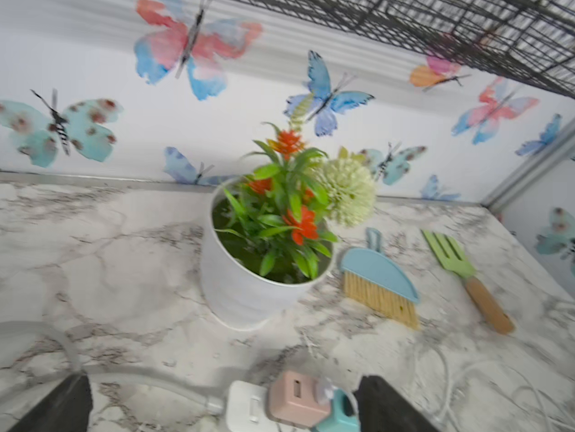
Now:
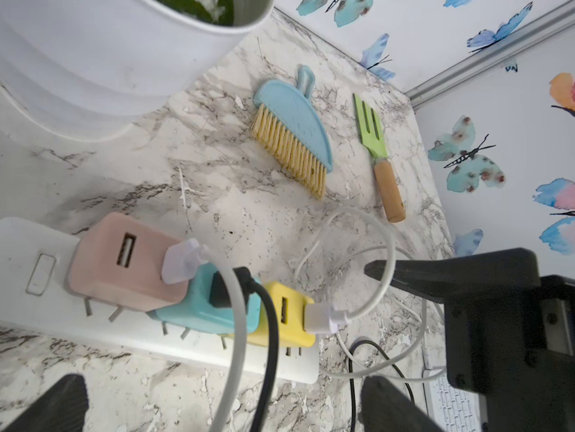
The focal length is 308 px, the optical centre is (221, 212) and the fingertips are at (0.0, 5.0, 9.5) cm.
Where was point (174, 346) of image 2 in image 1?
out of view
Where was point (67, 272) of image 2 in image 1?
[266, 407]
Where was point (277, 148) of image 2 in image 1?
[366, 299]
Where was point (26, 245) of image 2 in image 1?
[245, 395]
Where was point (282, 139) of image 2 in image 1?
[368, 291]
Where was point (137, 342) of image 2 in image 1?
out of view
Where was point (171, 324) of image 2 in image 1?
out of view
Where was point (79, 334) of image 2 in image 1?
out of view
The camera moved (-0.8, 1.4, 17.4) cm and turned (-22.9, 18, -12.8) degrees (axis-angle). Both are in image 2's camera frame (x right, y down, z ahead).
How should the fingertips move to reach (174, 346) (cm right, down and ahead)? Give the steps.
Same point in image 1: out of view, so can't triangulate
Estimated depth ≈ 16.3 cm
Right of the camera ≈ -2.5 cm
Down from the camera ≈ 6.6 cm
From the fingertips = (right, down, depth) - fingertips = (-2.5, 6.6, 16.3) - (0.0, 5.0, 9.5) = (-2.5, 1.6, 6.8) cm
If I closed now, would that point be between the fingertips? no
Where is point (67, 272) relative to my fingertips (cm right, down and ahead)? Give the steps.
Same point in image 1: (266, 407)
Lens distortion: small, but non-square pixels can throw off triangulation
Estimated depth ≈ 14.2 cm
Right of the camera ≈ -7.1 cm
Down from the camera ≈ 2.6 cm
From the fingertips = (right, down, depth) - fingertips = (-7.1, 2.6, 14.2) - (0.0, 5.0, 9.5) = (-7.1, -2.4, 4.7) cm
If I closed now, would that point be between the fingertips? no
